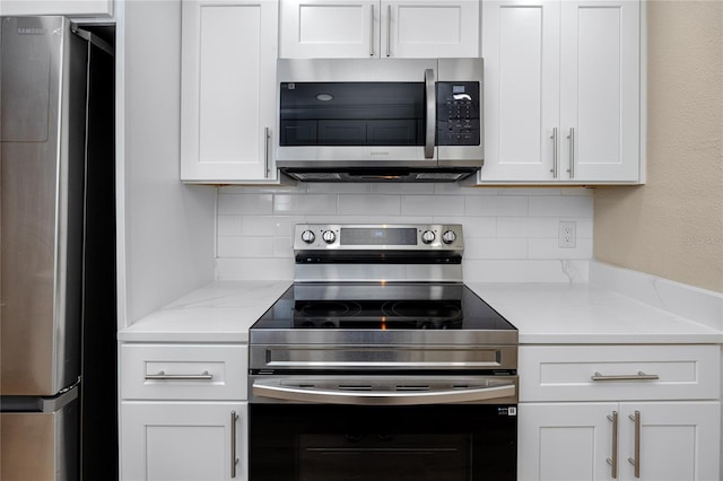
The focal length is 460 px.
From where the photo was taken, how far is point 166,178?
1.60 m

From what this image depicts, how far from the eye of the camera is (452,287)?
1979 mm

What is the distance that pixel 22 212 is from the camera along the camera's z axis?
3.90ft

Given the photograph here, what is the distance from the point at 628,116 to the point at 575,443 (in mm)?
1178

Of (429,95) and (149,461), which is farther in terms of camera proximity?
(429,95)

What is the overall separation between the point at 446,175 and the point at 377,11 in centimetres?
67

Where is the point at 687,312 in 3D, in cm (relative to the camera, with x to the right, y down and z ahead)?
(103, 23, 145)

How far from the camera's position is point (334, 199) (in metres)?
2.06

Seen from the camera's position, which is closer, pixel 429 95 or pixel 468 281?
pixel 429 95

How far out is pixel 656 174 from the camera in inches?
64.6

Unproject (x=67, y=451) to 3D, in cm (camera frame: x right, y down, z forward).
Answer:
(-80, 57, 125)

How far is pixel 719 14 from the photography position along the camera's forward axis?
132 centimetres

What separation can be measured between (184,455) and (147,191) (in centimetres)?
80

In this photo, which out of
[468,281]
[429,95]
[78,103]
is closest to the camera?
[78,103]

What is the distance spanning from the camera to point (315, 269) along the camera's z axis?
2020mm

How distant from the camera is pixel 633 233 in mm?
1765

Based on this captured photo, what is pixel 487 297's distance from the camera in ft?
5.82

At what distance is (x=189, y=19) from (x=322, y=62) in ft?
1.77

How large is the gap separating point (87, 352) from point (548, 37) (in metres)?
1.87

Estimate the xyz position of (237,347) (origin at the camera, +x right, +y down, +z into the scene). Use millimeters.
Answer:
(-351, 303, 1299)

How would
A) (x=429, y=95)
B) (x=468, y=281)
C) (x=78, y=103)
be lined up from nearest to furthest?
(x=78, y=103) < (x=429, y=95) < (x=468, y=281)

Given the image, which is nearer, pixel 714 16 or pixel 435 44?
pixel 714 16

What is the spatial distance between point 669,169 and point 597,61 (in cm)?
48
